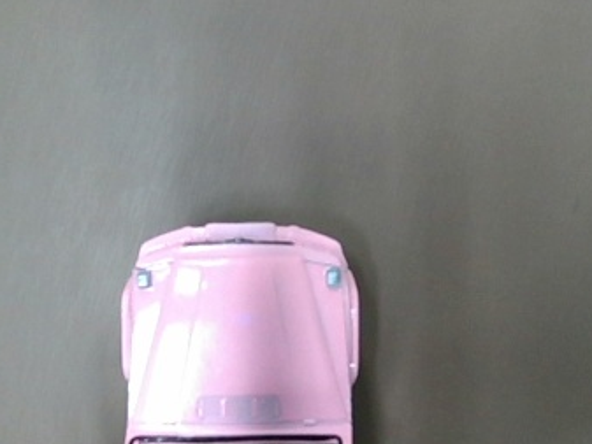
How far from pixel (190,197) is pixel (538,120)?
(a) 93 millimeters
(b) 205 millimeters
(a)
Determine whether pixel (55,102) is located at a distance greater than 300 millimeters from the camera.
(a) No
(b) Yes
(a)
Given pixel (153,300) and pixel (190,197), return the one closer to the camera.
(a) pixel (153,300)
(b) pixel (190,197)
(a)
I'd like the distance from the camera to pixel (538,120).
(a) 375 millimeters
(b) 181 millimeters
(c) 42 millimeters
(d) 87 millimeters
(b)
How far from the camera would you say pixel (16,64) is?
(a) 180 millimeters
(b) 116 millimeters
(a)
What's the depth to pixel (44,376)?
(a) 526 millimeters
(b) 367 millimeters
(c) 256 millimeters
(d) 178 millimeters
(d)
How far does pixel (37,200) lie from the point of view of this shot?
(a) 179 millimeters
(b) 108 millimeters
(a)
